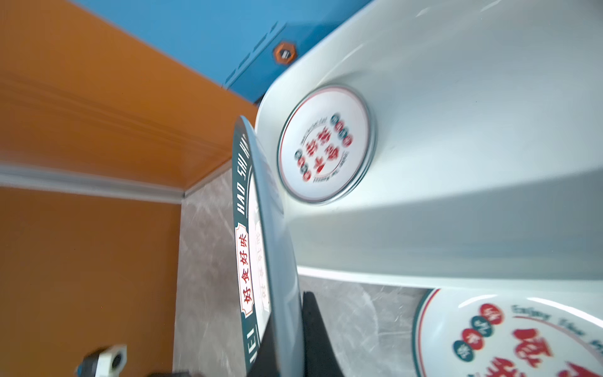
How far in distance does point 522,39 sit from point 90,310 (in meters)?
1.07

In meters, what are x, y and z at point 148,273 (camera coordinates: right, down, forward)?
(-0.514, 0.298, 0.742)

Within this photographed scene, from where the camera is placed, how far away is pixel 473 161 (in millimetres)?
251

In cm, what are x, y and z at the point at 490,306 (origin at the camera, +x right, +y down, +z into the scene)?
(21.0, 12.4, 22.6)

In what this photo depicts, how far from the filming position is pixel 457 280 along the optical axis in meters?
0.18

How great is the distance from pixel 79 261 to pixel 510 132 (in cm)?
101.6

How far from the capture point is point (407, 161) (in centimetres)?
30.3

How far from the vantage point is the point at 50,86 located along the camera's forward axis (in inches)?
14.89

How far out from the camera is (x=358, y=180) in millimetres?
326

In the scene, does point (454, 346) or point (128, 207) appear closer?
point (454, 346)

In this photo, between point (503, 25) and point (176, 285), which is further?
point (176, 285)

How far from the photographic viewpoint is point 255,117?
1.698 feet

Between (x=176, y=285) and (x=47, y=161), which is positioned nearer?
(x=47, y=161)

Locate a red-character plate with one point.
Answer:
(325, 143)

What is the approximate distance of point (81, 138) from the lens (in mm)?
515

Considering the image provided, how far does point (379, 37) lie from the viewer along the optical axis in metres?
0.32

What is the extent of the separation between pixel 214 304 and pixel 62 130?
536mm

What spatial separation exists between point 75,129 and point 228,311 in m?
0.54
